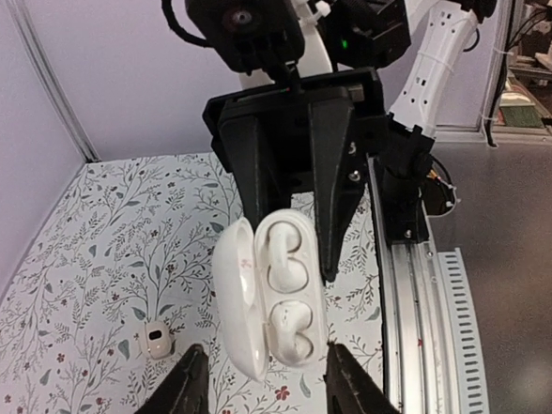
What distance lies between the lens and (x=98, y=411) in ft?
1.09

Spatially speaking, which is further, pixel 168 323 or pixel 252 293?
pixel 168 323

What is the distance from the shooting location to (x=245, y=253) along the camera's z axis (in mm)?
113

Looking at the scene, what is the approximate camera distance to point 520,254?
15.94 inches

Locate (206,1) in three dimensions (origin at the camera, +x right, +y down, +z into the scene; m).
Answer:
(-0.024, -0.072, 0.095)

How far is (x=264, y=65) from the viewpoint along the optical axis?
12.8cm

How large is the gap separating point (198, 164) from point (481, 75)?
63.8 cm

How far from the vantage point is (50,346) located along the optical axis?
1.326 ft

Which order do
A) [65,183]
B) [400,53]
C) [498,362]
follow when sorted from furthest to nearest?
[65,183]
[498,362]
[400,53]

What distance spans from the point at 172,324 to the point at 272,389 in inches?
6.78

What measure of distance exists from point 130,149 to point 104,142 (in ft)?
0.27

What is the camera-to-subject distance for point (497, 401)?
0.914 ft

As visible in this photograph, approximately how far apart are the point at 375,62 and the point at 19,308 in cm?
69.4

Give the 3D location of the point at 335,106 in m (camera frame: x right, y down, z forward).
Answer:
(0.028, -0.047, 0.143)

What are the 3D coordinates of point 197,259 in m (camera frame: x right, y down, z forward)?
(-0.125, 0.085, 0.498)

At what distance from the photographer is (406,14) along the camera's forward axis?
0.772 ft

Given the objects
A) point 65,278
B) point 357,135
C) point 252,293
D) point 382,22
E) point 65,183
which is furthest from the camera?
point 65,183

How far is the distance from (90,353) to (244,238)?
0.44 m

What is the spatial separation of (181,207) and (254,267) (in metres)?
0.50

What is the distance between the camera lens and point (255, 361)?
11.0 centimetres

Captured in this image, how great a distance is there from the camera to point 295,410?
326 millimetres

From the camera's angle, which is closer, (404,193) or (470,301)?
(470,301)

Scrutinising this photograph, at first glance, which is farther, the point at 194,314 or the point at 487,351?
the point at 194,314
